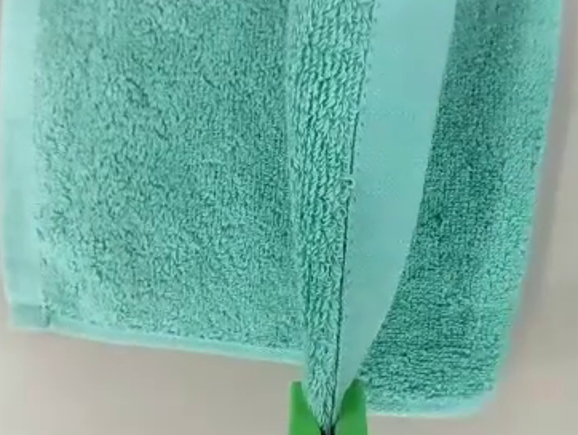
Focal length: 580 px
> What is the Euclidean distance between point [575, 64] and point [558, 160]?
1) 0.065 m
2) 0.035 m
2)
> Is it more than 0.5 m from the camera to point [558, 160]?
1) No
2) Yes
1)
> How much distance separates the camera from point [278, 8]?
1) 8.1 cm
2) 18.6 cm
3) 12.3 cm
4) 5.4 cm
2)
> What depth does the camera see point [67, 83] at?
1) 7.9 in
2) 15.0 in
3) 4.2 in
1)
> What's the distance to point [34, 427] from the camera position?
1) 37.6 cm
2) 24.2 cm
2)
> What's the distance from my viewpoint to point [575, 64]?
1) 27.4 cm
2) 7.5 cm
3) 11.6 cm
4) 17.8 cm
4)
